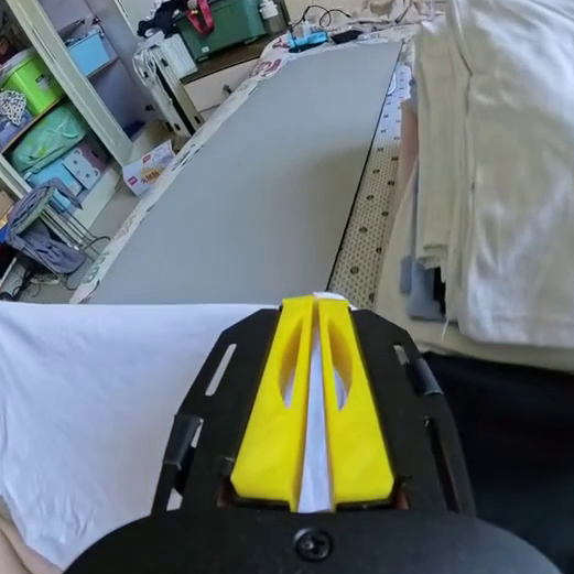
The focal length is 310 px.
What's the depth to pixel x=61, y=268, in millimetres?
Approximately 2348 mm.
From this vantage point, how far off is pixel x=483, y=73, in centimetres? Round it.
28 cm, roughly.
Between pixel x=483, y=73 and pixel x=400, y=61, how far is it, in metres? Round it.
About 1.10 m.
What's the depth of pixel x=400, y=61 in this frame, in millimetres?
Pixel x=400, y=61 sits about 1090 mm away.
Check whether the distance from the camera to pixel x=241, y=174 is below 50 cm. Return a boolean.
False
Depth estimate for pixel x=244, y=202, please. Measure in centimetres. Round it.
Estimated at 74 cm.
